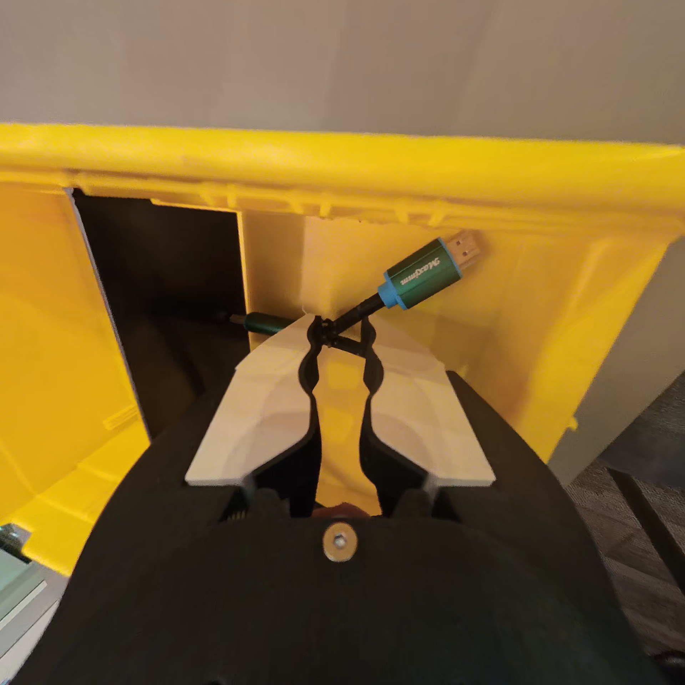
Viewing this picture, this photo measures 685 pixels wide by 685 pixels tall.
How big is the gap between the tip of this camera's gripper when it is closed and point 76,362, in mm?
207

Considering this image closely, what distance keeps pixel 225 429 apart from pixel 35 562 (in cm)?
552.3

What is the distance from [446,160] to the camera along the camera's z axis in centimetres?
4.5

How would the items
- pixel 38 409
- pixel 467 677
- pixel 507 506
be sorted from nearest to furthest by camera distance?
pixel 467 677 → pixel 507 506 → pixel 38 409

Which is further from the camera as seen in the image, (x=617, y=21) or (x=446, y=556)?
(x=617, y=21)

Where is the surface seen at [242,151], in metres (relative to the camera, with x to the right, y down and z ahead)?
(-0.018, -0.035, 0.052)

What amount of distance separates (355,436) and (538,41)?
19.4 cm

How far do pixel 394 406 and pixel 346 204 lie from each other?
53mm

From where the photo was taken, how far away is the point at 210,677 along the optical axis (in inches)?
1.44

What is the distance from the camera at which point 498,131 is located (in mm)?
107

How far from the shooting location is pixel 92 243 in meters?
0.093

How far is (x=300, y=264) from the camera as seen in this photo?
15.0 centimetres

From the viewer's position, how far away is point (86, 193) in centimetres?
8.4

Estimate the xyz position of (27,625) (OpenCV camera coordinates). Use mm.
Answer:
(-3424, 3076, 3122)

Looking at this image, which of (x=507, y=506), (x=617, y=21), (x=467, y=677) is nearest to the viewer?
(x=467, y=677)

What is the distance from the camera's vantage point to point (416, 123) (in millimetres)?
113

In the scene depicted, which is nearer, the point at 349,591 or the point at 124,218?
the point at 349,591

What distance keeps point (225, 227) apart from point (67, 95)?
113mm

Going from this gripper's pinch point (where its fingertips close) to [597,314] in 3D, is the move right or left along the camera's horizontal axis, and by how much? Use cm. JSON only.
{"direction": "right", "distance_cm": 6.8}

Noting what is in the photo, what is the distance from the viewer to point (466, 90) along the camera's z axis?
104 mm

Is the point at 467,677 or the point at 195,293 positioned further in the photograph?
the point at 195,293

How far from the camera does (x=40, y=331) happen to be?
0.614ft

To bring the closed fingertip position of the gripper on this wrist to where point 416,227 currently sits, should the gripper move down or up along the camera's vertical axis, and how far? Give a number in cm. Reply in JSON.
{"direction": "up", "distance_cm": 4.0}

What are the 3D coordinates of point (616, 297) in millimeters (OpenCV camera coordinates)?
(69, -11, 73)

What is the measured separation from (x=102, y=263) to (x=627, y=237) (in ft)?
0.488

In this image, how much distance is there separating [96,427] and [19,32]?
0.241 metres

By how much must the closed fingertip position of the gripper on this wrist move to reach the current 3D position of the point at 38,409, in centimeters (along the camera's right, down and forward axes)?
(-20.5, 5.5, 5.1)
